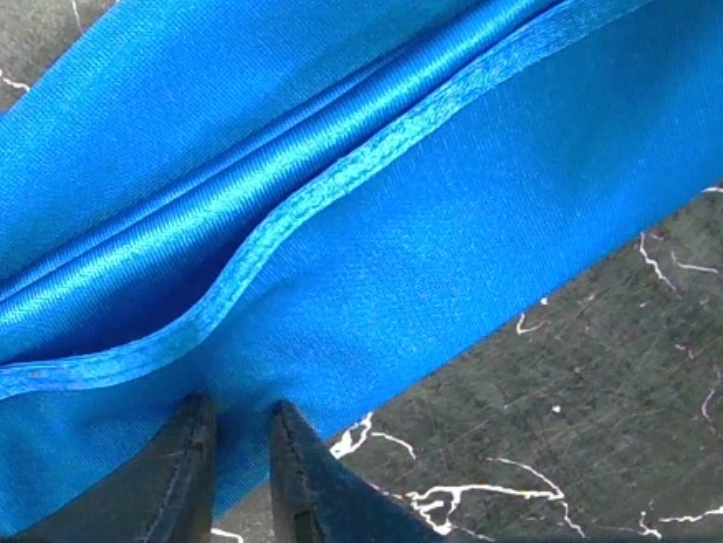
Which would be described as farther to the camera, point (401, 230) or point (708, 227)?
point (708, 227)

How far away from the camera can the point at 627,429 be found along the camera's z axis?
0.19 metres

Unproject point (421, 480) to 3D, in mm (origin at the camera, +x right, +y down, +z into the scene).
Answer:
(14, 51, 173)

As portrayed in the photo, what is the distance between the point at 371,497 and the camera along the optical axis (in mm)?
92

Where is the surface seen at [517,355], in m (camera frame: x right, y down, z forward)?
(0.035, 0.019, 0.169)

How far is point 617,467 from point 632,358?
0.03 meters

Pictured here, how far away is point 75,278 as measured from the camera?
116 mm

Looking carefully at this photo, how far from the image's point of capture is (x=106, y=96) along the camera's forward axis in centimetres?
11.7

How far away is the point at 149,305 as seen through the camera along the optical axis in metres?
0.12

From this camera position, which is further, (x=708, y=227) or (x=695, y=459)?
(x=695, y=459)

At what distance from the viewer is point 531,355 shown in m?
0.17

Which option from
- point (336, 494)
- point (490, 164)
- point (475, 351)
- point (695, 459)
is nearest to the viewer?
point (336, 494)

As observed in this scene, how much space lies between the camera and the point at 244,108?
0.12m

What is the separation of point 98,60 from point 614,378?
13.5 centimetres

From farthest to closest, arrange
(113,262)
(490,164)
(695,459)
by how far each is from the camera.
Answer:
(695,459) > (490,164) > (113,262)

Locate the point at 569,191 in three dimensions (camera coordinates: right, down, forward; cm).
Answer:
(3.9, -1.5, 14.5)

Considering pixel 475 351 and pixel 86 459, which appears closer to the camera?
pixel 86 459

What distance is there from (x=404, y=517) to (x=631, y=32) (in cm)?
9.6

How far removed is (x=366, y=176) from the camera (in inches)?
4.91

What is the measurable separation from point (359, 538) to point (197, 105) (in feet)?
0.26

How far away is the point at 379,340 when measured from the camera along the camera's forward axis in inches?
5.76

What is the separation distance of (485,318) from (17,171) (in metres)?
0.09

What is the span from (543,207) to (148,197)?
75mm
